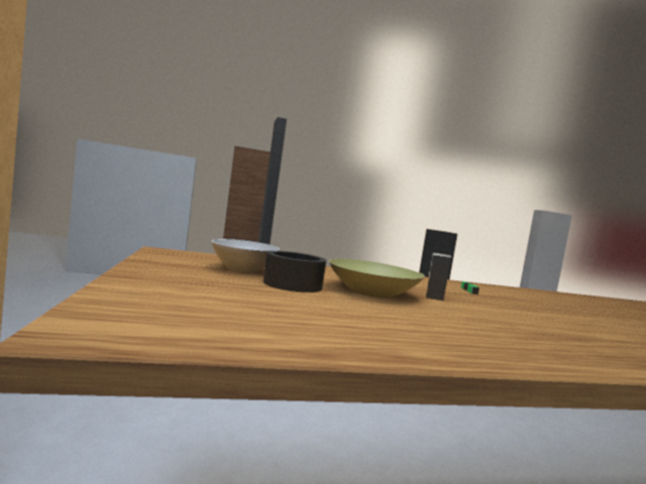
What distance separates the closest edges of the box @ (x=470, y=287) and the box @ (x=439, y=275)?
13.1 cm.
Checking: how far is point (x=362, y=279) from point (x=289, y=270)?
11.3 cm.
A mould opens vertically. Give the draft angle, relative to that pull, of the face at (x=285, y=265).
0°.
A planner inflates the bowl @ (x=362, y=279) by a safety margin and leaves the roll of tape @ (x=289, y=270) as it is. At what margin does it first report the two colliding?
1.0 cm.
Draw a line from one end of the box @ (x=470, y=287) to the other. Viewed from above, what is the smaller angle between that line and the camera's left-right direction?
88°.
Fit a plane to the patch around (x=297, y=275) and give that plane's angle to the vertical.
0°.
